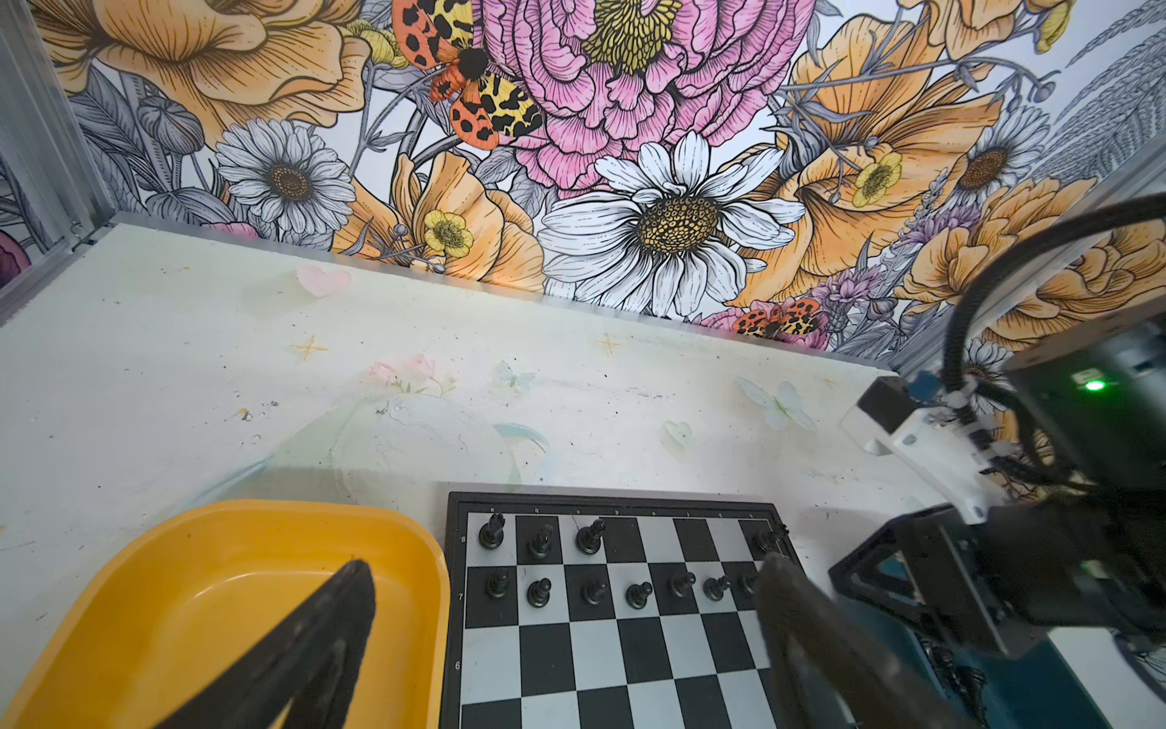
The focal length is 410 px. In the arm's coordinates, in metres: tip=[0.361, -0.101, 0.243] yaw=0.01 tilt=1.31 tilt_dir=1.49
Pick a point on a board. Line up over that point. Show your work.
Board: at (568, 664)
Spot straight below the gripper: below the image
Gap right in the image ≈ 0.071 m
Gap up in the image ≈ 0.034 m
Image right, in the arm's axes = (cos(yaw), sin(yaw)) = (cos(0.01), sin(0.01)) = (1.000, 0.010)
Image up, in the arm's axes = (-sin(yaw), cos(yaw)) = (-0.010, 1.000)
Move = gap right × image right + gap up × image up = 0.071 × (1.000, 0.010) + 0.034 × (-0.010, 1.000) = (0.071, 0.035) m
New position = tip + move = (0.361, -0.101) + (0.071, 0.035) = (0.432, -0.066) m
Length of the move = √(0.071² + 0.035²) = 0.079 m
Lined up already (within 0.02 m)? 0.079 ≥ 0.02, so no
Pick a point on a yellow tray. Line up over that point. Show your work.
Yellow tray: at (192, 593)
Spot straight below the gripper: below the image
Gap right in the image ≈ -0.156 m
Gap up in the image ≈ 0.056 m
Image right, in the arm's axes = (cos(yaw), sin(yaw)) = (cos(0.01), sin(0.01)) = (1.000, 0.010)
Image up, in the arm's axes = (-sin(yaw), cos(yaw)) = (-0.010, 1.000)
Move = gap right × image right + gap up × image up = -0.156 × (1.000, 0.010) + 0.056 × (-0.010, 1.000) = (-0.157, 0.054) m
New position = tip + move = (0.361, -0.101) + (-0.157, 0.054) = (0.204, -0.047) m
Length of the move = √((-0.157)² + 0.054²) = 0.166 m
Lined up already (within 0.02 m)? 0.166 ≥ 0.02, so no
